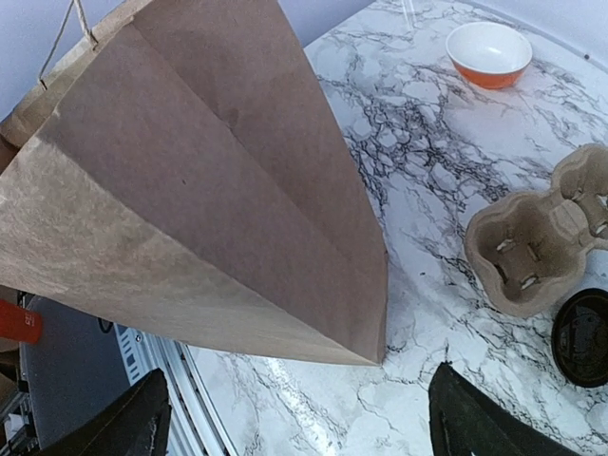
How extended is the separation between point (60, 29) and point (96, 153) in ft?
1.726

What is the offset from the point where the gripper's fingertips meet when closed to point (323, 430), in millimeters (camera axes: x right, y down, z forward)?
(26, 151, 187)

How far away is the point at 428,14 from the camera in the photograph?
474mm

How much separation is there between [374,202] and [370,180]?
1.26 inches

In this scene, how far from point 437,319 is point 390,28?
48.5 centimetres

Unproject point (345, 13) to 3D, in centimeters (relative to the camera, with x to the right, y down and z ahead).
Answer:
(10.4, -44.6, 58.9)

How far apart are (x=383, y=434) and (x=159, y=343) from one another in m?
0.312

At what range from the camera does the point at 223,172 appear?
10.5 cm

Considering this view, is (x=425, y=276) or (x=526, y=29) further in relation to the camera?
(x=526, y=29)

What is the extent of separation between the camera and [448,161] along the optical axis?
0.349m

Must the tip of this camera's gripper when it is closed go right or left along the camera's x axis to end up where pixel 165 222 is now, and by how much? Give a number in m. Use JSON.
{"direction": "left", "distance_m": 0.036}

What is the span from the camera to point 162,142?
0.271 ft

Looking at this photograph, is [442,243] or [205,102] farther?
[442,243]

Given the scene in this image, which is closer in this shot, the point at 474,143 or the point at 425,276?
the point at 425,276

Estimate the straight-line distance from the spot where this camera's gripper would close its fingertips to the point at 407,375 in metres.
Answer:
0.227

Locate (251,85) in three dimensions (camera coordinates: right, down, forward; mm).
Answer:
(-17, -54, 118)

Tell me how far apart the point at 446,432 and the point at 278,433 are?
10.77 inches

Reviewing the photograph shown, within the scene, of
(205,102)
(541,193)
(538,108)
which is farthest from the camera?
(538,108)

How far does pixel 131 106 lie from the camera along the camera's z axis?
7.3 cm

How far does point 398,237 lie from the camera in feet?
1.111

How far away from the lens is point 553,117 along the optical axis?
1.017ft

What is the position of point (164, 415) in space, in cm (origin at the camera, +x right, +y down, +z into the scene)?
(-4.2, 6.1, 8.7)

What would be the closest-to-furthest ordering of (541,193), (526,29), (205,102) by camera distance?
1. (205,102)
2. (541,193)
3. (526,29)

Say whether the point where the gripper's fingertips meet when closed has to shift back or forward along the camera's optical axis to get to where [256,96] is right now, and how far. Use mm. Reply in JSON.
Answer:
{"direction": "forward", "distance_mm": 28}

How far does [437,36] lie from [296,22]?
0.275m

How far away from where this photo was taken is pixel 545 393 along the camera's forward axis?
210 millimetres

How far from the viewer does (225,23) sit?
0.103 metres
